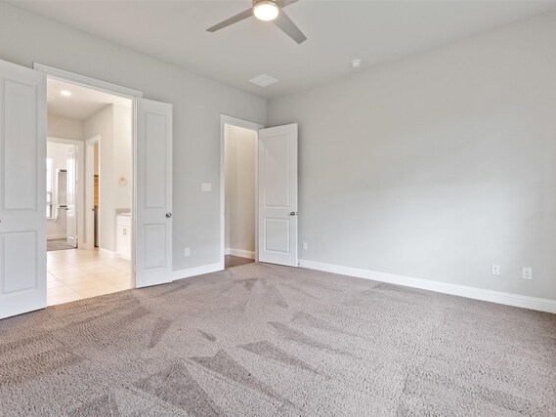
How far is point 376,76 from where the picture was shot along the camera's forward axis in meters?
4.14

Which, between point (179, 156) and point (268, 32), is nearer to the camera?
point (268, 32)

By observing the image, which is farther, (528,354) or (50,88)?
(50,88)

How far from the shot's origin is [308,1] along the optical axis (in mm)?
2763

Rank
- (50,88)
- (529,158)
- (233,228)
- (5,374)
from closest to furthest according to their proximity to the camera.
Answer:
(5,374), (529,158), (50,88), (233,228)

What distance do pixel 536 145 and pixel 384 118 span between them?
167cm

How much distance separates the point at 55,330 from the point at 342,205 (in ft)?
12.0

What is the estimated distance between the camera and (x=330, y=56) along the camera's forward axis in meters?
3.80

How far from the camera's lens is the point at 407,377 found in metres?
1.88

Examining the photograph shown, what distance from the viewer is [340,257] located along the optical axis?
4531 millimetres

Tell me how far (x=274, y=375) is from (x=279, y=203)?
135 inches

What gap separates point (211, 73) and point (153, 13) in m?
1.44

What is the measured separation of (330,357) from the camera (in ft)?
6.86

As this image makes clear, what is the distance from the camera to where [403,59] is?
3900mm

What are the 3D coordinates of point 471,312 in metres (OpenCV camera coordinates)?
(1.93, 1.04, 3.00)

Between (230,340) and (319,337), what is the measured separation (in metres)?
0.71

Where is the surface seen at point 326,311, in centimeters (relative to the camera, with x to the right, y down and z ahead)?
(49, 103, 300)

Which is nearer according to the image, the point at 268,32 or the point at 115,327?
the point at 115,327

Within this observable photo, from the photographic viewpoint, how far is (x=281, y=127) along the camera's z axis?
5.05m

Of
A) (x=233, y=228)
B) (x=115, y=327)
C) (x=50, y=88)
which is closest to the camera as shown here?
(x=115, y=327)

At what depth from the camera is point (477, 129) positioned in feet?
11.1

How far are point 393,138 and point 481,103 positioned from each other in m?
1.01

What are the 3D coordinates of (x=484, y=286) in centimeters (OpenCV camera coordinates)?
(230, 87, 335)
